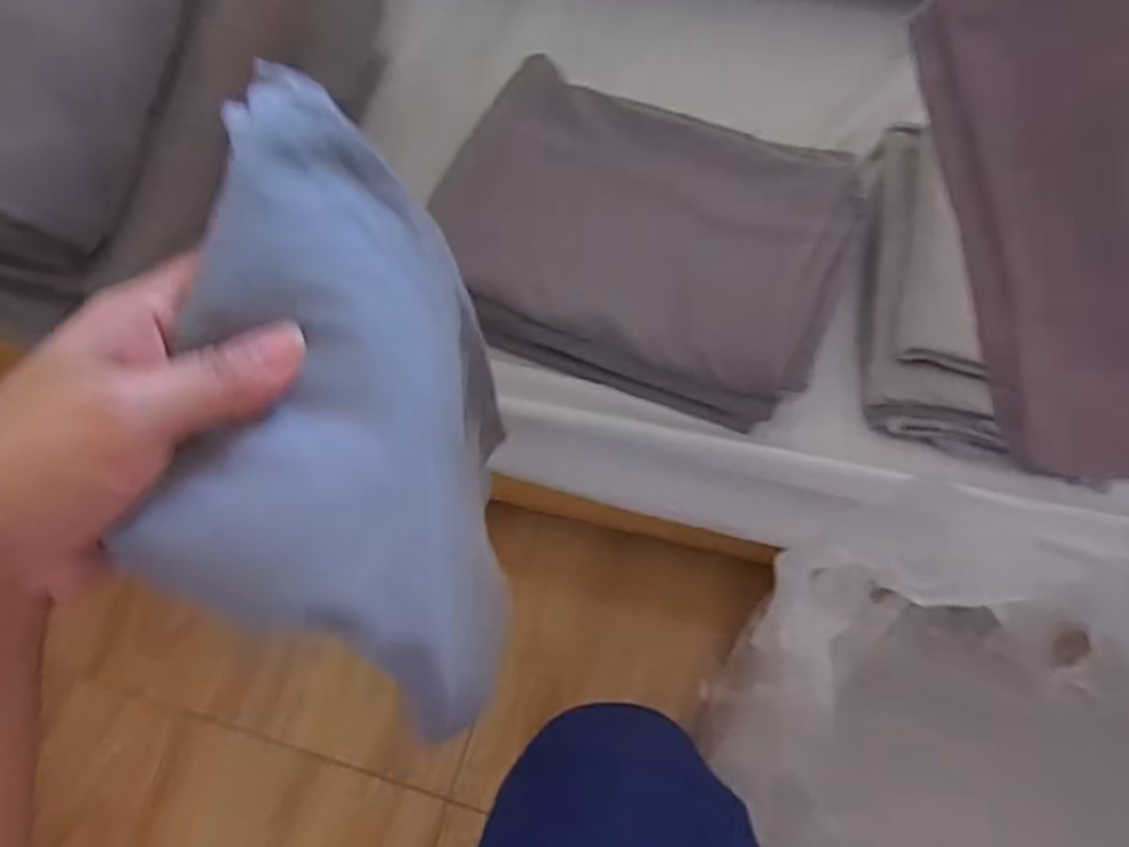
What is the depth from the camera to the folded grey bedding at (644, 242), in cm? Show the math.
Opposite edges: (440, 179), (832, 305)
True size across the line of sight ≈ 27.6 cm
Size in pixels = √((832 - 440)² + (305 - 179)²) = 412 px
Focal length ≈ 860 px
Depth = focal length · true size / size in pixels = 860 · 27.6 / 412 = 57.6 cm
